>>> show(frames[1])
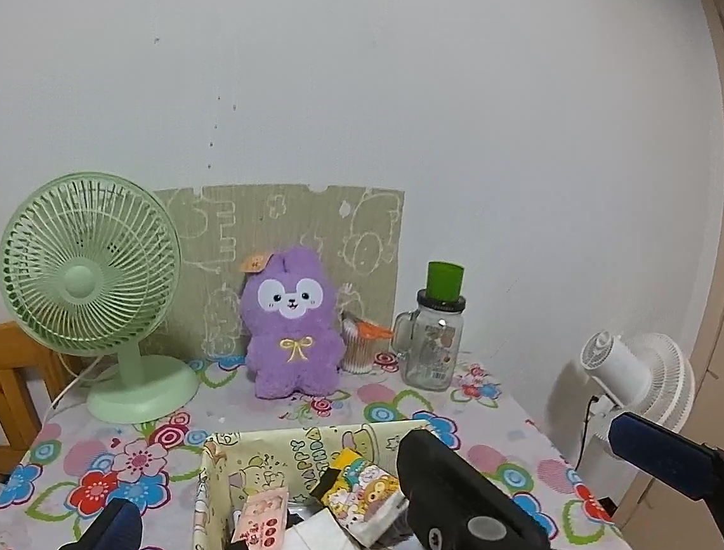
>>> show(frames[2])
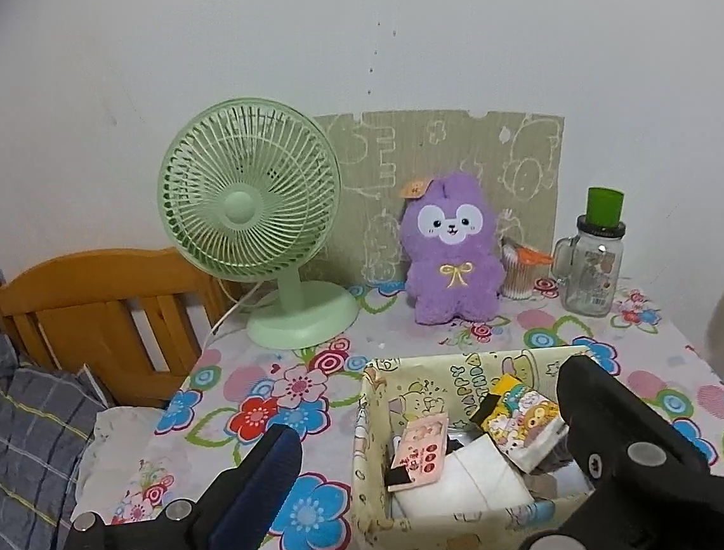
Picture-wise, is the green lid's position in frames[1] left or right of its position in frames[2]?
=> Left.
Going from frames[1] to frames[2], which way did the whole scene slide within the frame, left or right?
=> Right.
